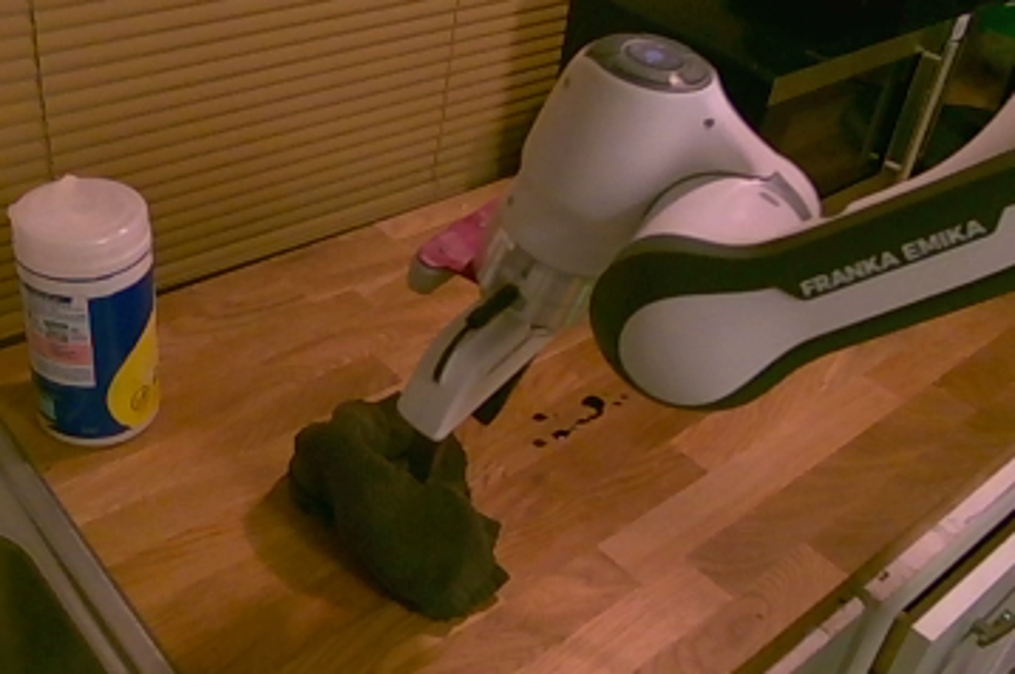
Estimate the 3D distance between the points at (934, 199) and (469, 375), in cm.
27.7
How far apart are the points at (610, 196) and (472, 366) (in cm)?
13.1
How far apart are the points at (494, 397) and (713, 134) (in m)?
0.311
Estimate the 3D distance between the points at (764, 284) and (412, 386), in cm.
23.9
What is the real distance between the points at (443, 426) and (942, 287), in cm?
30.0
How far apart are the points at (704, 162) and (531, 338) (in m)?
0.182
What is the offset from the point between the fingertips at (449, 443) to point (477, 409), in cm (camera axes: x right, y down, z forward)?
2.3, -2.3, 2.5
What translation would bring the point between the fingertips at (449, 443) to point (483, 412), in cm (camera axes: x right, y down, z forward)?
2.7, -2.1, 2.2
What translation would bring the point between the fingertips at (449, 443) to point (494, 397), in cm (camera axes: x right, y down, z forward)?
3.5, -3.3, 0.8
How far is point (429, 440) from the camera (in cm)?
77.3
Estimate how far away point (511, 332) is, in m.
0.698
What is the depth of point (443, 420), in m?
0.694
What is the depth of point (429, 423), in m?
0.700
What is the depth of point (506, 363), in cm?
73.3
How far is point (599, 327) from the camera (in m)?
0.599
